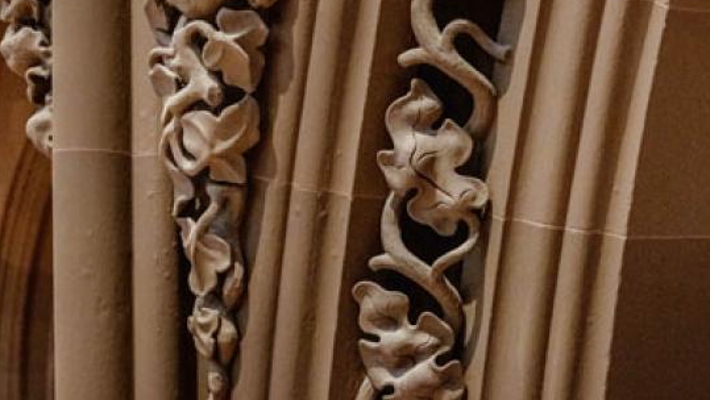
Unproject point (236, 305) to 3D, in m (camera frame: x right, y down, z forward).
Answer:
(-0.16, 0.14, 3.19)

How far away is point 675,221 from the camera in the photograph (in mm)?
2934

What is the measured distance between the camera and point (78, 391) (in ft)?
10.9

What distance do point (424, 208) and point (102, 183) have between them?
52cm

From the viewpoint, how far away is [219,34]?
10.0 feet

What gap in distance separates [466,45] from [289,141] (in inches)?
10.8

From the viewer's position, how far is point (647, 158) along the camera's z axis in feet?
9.45

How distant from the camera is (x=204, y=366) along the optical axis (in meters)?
3.28

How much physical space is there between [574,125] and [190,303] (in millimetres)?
661

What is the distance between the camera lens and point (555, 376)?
117 inches

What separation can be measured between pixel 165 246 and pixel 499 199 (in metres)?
0.53

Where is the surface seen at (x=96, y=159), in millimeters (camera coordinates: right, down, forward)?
(-359, -56, 3296)

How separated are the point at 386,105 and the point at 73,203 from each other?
51 centimetres

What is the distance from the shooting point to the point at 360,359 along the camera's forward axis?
10.2 ft

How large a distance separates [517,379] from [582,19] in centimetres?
46

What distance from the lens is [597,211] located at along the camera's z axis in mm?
2905

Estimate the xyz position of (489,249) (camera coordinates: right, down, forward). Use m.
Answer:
(0.17, 0.06, 3.00)

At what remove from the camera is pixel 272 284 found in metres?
3.15
